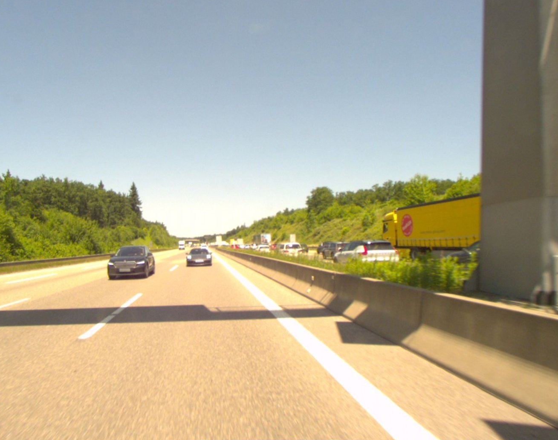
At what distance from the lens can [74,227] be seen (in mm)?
54411

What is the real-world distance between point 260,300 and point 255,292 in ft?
5.76

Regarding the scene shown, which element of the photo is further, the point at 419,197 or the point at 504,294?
the point at 419,197

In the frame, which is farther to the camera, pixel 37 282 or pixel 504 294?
pixel 37 282

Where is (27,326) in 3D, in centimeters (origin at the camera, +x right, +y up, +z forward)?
(-545, -230, 739)

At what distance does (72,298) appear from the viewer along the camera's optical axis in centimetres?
1168

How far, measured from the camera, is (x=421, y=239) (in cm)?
2833

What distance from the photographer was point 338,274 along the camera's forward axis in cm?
1061

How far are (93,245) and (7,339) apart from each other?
53755 mm

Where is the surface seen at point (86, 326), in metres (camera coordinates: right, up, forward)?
(-4.10, -2.26, 7.48)

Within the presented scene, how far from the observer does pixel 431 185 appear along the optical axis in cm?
6517

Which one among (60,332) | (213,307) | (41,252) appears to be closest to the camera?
(60,332)

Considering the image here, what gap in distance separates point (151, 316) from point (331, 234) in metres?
73.2

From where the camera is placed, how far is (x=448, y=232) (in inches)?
1004

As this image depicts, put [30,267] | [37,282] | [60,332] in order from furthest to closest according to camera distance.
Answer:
[30,267]
[37,282]
[60,332]

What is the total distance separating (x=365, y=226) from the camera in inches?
2639

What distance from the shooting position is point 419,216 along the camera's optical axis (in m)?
28.6

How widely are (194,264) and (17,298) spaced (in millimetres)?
15362

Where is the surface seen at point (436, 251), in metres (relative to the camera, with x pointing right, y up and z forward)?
(9.43, -2.12, 26.63)

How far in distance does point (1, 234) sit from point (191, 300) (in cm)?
2990

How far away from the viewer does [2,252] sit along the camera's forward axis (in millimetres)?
29085

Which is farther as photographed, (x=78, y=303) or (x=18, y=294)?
(x=18, y=294)

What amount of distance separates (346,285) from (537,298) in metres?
3.67
